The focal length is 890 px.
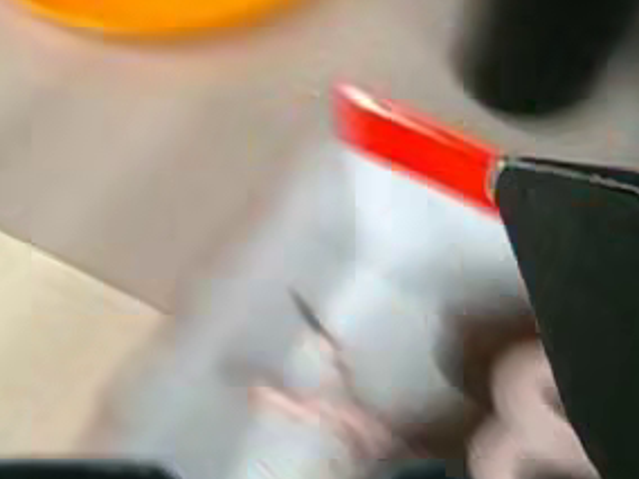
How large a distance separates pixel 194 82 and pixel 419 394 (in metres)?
0.156

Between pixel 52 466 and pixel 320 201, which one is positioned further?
pixel 320 201

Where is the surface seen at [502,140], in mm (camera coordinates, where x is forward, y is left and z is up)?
(358, -70, 39)

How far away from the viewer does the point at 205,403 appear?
277 millimetres

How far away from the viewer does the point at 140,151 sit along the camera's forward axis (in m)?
0.337

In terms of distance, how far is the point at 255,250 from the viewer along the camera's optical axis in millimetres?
310

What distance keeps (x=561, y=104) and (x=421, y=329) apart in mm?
117

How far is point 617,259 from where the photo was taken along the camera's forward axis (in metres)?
0.087

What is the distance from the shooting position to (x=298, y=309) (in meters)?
0.298

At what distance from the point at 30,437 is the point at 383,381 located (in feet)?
0.360

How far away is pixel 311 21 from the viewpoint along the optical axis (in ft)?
1.272

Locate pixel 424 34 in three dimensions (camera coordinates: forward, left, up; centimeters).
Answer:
(38.7, -4.5, 8.8)

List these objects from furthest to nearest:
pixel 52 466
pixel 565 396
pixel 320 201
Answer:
pixel 320 201 > pixel 565 396 > pixel 52 466

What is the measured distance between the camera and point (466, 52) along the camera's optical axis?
0.368 m

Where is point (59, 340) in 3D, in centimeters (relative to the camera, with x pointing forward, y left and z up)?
(28.6, 8.5, -3.3)

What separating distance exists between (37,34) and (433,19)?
17.4 cm

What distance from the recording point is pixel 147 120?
347 mm

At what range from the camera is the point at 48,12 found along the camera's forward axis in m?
0.374

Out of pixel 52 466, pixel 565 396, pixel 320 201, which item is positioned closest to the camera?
pixel 52 466

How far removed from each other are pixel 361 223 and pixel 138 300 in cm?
8.2

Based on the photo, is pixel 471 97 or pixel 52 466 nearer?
pixel 52 466

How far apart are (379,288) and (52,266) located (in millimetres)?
112

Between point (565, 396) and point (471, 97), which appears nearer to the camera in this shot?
point (565, 396)
